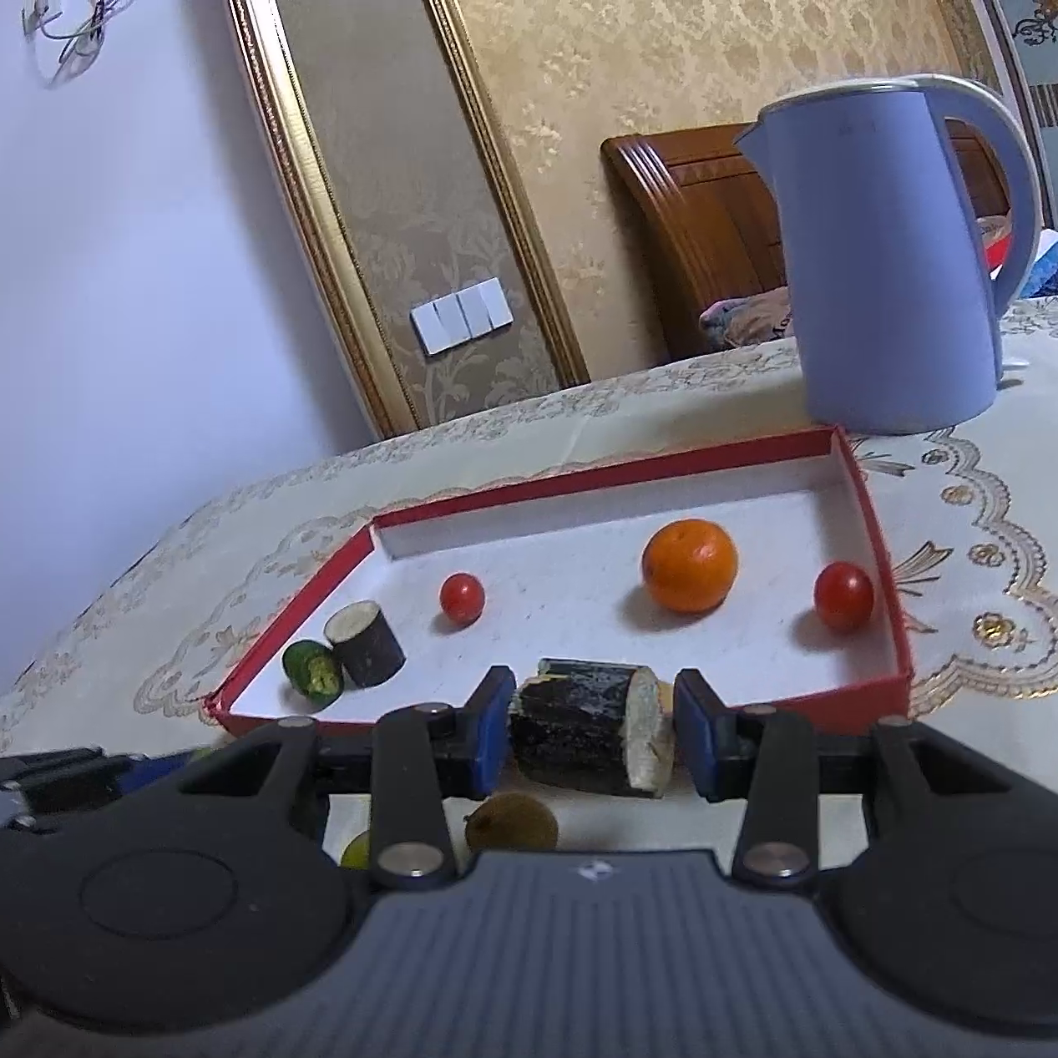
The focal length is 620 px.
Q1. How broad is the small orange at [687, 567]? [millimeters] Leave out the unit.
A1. 43

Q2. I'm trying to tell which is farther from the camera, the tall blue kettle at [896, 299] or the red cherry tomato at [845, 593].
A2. tall blue kettle

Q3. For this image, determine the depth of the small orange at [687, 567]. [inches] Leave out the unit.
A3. 10.5

